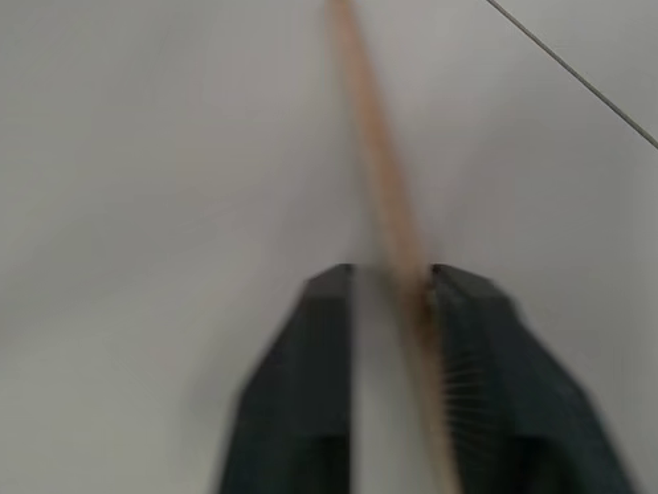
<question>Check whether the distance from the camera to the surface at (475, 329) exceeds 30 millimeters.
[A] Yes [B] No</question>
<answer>A</answer>
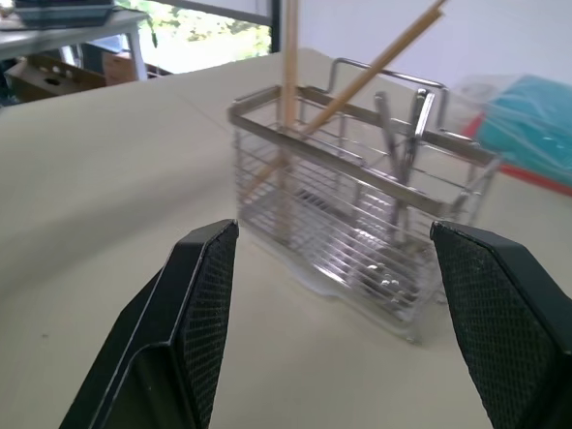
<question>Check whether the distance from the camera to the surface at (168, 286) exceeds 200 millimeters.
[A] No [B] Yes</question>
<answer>A</answer>
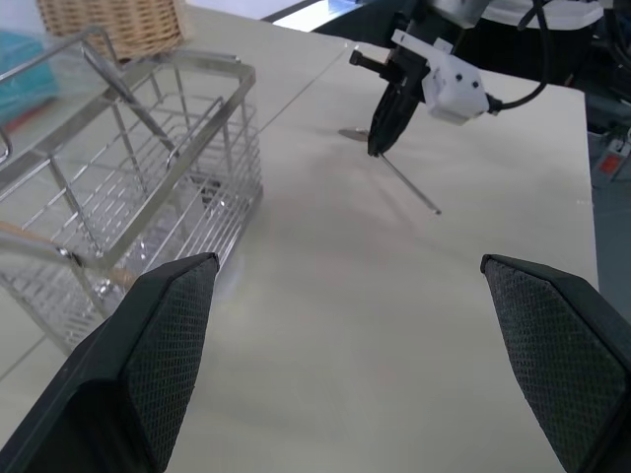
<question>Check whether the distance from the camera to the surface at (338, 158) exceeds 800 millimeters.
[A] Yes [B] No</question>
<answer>B</answer>
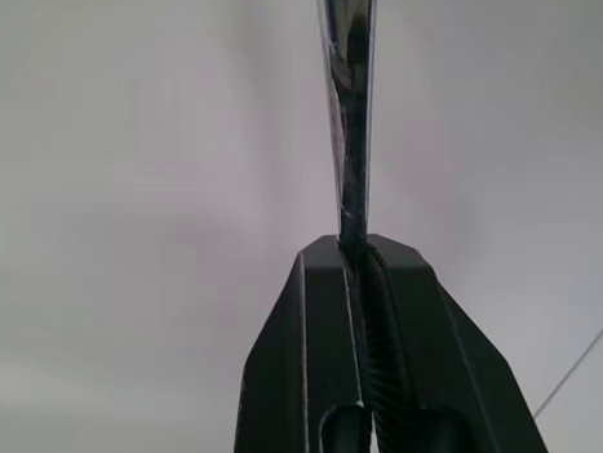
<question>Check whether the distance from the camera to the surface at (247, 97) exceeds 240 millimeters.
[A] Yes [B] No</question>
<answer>B</answer>
